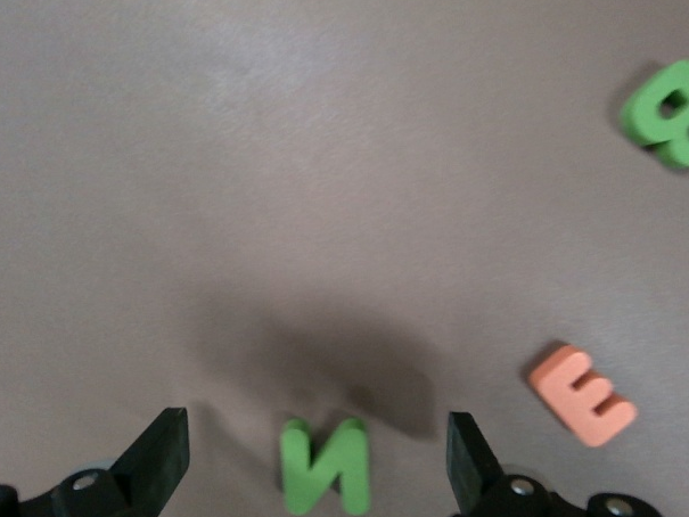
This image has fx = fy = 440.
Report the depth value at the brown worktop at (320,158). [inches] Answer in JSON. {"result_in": 6.0}
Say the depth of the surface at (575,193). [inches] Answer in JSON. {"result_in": 5.8}
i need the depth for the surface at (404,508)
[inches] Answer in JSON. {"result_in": 6.3}
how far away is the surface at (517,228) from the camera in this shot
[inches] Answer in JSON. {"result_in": 5.9}
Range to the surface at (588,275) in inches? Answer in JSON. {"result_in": 5.9}
